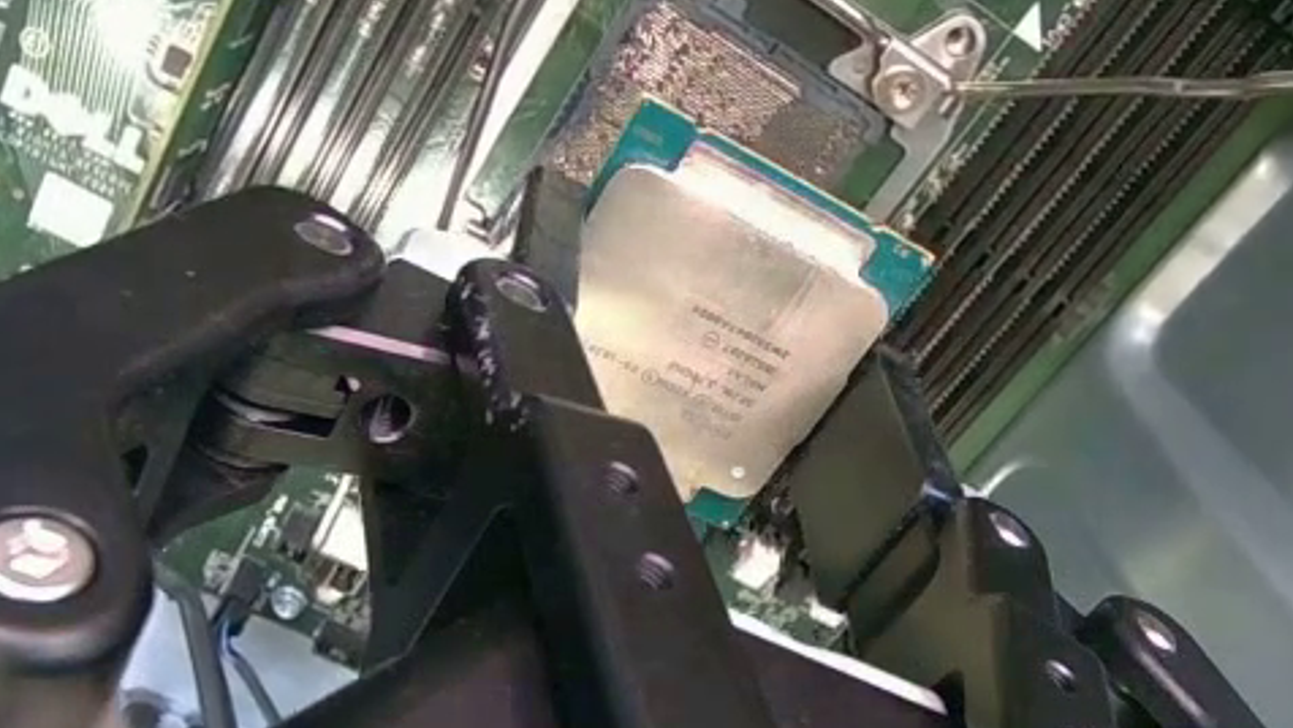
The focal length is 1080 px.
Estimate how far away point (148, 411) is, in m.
0.08
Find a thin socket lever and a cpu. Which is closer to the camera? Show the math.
Thin socket lever: at (1136, 85), depth ≈ 19.4 cm
Cpu: at (745, 324), depth ≈ 14.3 cm
Depths: 14.3 < 19.4
Closer to the camera: cpu
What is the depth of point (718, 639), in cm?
7.5
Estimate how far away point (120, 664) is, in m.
0.06
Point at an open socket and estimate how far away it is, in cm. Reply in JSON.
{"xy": [707, 74], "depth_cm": 19.3}
